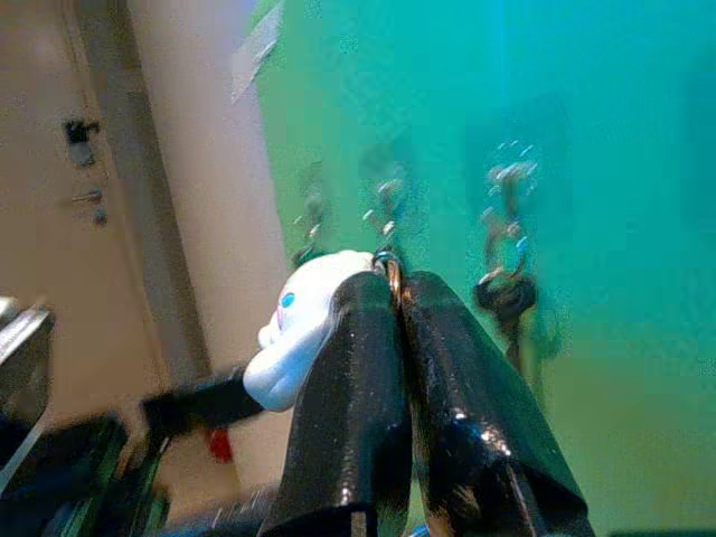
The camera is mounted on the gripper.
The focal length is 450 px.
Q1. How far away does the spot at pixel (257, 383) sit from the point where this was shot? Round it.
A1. 10 centimeters

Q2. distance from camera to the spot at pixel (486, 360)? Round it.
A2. 7 centimeters

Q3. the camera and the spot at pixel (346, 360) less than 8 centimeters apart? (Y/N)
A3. Y

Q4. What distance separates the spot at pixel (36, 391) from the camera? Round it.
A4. 12 centimeters

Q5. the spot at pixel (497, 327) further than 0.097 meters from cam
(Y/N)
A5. Y

